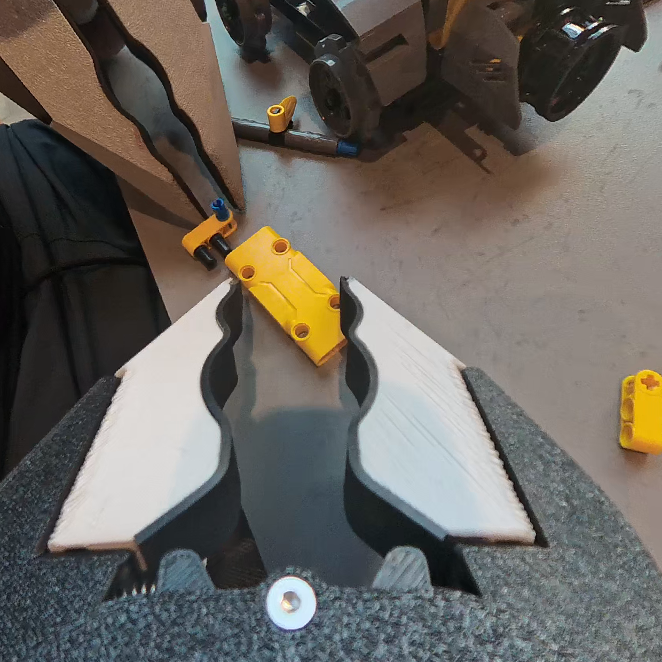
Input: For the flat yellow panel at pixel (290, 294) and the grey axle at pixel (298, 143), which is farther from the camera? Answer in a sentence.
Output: The more distant is the grey axle.
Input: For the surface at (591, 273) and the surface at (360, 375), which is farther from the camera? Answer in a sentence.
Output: The more distant is the surface at (591, 273).
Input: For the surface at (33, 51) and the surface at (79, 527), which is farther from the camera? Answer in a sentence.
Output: The more distant is the surface at (33, 51).
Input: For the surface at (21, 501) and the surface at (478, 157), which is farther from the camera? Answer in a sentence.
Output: The more distant is the surface at (478, 157).
